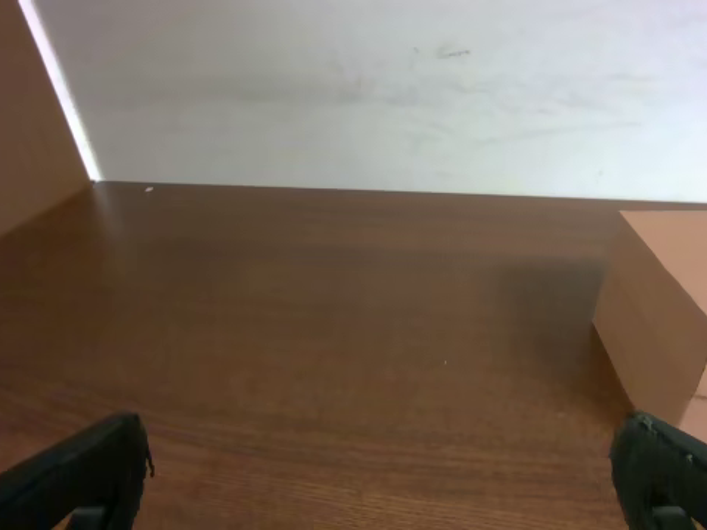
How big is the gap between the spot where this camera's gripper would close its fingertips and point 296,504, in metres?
0.20

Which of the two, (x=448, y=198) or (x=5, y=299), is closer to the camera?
(x=5, y=299)

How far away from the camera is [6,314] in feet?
1.49

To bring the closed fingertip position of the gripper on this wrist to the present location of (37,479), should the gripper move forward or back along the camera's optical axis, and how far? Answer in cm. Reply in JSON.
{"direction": "back", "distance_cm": 2.5}

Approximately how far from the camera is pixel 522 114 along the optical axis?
547 millimetres

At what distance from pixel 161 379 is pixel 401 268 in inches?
9.09

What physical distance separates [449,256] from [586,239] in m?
0.15

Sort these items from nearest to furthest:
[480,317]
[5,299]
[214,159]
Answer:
[480,317] → [5,299] → [214,159]

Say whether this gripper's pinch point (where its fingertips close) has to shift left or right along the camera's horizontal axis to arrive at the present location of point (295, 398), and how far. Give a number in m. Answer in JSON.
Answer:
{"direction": "left", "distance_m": 0.045}

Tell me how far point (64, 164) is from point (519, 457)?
0.70 m

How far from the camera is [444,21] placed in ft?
1.69

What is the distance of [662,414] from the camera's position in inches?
10.47

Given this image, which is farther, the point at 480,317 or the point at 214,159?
the point at 214,159

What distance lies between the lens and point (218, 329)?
0.41m

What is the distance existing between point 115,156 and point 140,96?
0.11 m

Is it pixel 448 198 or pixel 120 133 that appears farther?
pixel 120 133

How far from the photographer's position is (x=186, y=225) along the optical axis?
1.920 ft

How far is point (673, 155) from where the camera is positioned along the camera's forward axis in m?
0.53

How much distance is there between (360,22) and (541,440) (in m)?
0.47

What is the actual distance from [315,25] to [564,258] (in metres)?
0.38

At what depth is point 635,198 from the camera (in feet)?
1.85

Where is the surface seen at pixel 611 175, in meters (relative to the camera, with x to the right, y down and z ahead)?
(0.314, -0.108, 0.559)

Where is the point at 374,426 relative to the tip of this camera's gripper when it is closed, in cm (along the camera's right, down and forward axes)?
(0.9, 7.0, 21.3)

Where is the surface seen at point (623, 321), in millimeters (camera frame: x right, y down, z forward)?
(189, 40, 320)

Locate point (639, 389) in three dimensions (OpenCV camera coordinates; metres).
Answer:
(0.186, 0.081, 0.296)

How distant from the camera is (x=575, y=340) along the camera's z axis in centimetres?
36.0

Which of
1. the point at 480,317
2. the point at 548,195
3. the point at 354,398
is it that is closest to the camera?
the point at 354,398
